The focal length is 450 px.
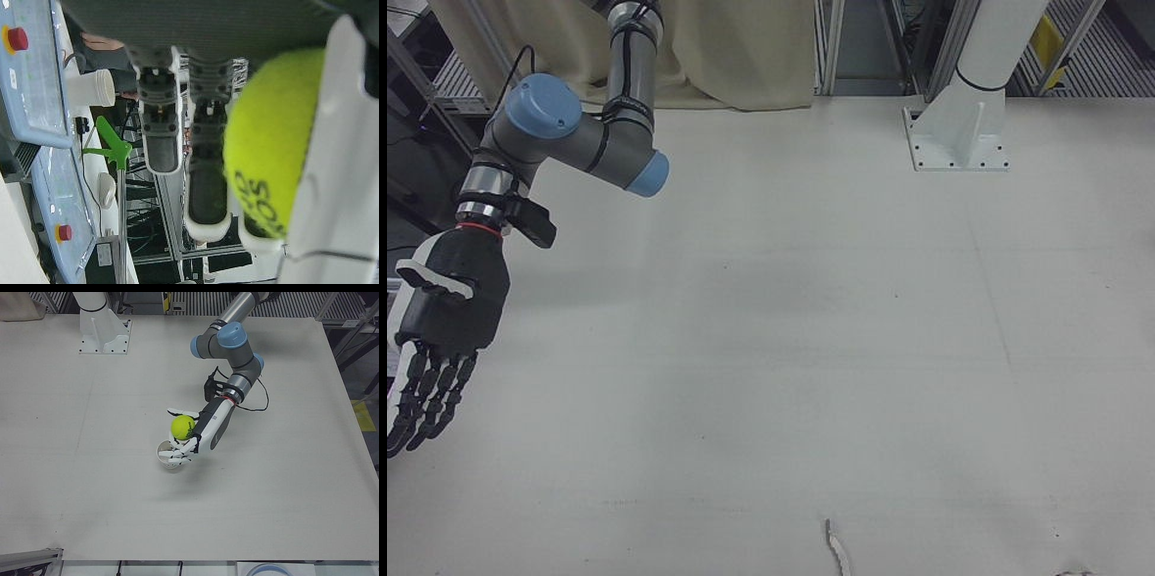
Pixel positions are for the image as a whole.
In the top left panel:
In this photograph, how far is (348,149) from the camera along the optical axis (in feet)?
0.242

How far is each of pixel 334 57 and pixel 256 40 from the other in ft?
0.069

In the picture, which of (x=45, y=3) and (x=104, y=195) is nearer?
(x=45, y=3)

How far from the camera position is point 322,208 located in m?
0.077

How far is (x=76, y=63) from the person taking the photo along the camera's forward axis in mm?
1213

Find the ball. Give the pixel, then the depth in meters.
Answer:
[290,153], 0.095 meters

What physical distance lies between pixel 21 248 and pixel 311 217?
565mm

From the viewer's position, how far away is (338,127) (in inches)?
2.94

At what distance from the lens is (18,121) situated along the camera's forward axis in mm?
589

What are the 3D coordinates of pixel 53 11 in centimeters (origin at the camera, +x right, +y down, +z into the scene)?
(-23.2, -22.3, 80.3)

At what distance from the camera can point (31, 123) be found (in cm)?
63.6

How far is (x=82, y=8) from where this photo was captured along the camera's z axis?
0.087 meters

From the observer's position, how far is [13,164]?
25.79 inches

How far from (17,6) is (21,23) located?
0.074ft

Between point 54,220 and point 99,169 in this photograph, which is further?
point 99,169

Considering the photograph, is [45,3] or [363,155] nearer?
[363,155]

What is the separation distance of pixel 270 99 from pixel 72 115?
3.502 feet

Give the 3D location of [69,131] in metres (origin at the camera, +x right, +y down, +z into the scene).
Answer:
(-0.204, -0.017, 0.784)
